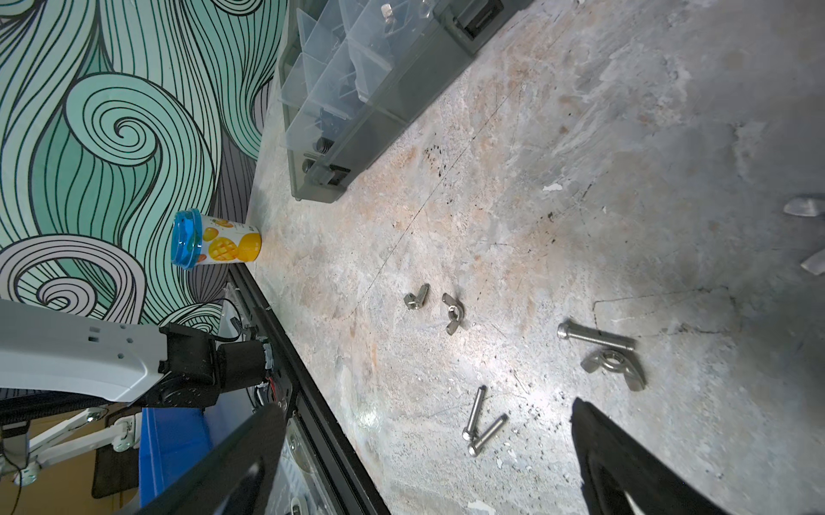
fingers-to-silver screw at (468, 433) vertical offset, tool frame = 10.5 centimetres down.
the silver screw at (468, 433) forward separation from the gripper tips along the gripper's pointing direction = 6.5 centimetres.
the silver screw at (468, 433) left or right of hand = Right.
